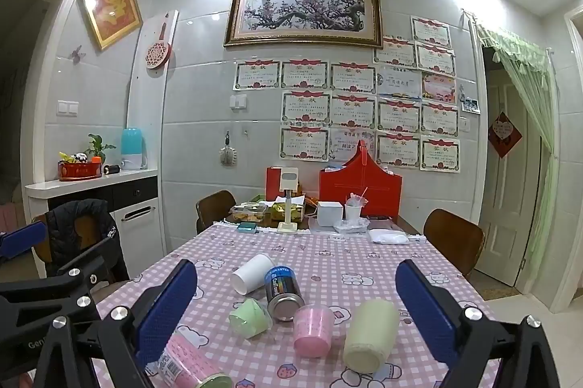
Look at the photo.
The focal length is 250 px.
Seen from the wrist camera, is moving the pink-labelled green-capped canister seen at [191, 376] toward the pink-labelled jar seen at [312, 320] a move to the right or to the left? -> right
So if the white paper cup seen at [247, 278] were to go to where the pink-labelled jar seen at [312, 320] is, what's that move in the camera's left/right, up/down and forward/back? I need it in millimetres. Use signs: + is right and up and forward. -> [+121, -17, -140]
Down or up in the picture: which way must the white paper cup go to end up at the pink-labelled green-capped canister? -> down
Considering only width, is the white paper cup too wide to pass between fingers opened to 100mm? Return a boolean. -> False
